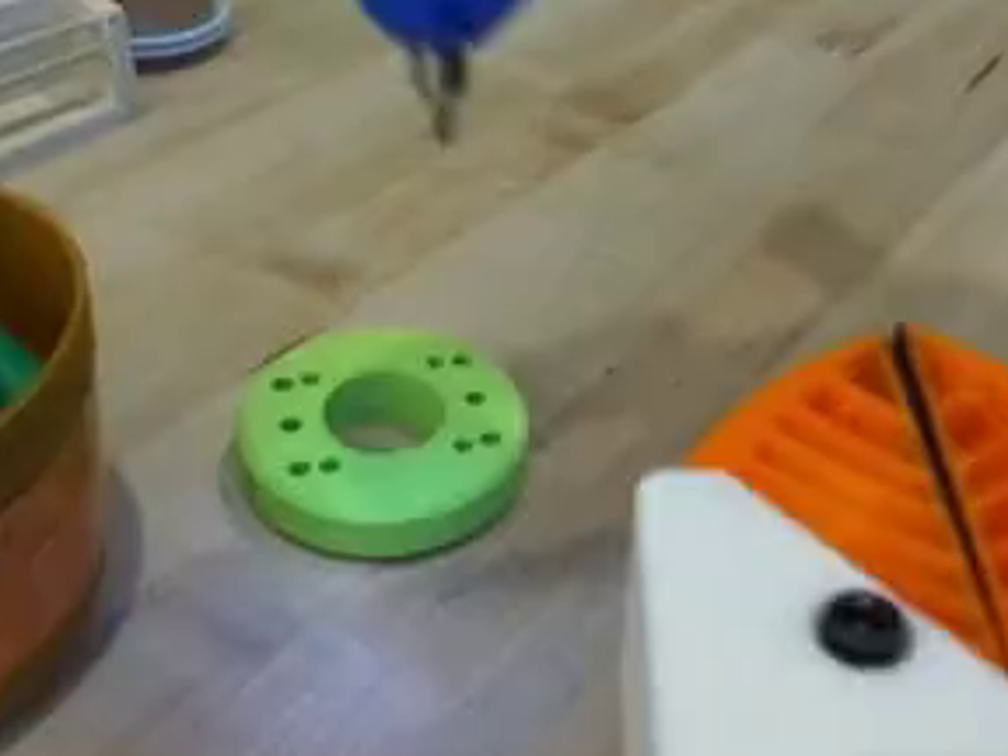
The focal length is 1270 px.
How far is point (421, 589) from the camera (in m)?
0.362
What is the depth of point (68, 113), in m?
0.538
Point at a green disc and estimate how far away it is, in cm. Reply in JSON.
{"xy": [386, 418], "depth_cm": 40.8}
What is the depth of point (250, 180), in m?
0.524
